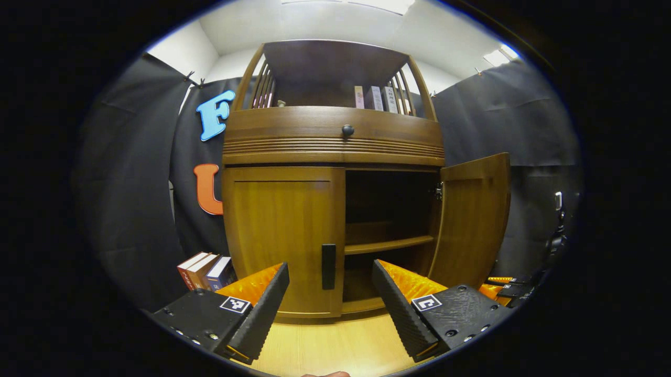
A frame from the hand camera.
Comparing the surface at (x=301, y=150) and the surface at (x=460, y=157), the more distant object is the surface at (x=460, y=157).
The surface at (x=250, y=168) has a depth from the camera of 0.303 metres.
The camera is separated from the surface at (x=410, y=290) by 0.084 metres.
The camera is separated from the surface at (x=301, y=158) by 0.318 metres.
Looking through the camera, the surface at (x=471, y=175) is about 0.271 metres away.
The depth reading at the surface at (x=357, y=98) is 0.569 metres.
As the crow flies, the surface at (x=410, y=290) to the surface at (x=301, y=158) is 0.299 metres.
